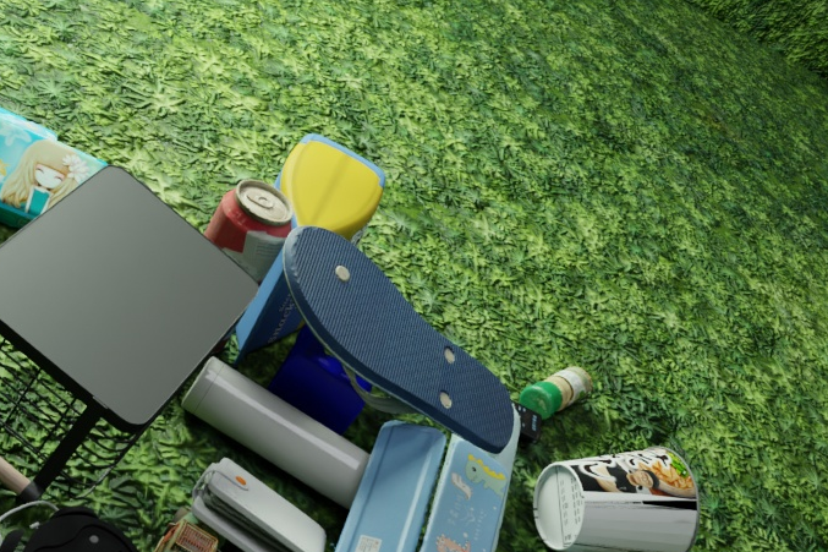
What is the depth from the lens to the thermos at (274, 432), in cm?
99.2
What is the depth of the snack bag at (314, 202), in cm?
109.4
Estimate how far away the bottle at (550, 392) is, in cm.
126.8
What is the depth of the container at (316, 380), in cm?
106.1
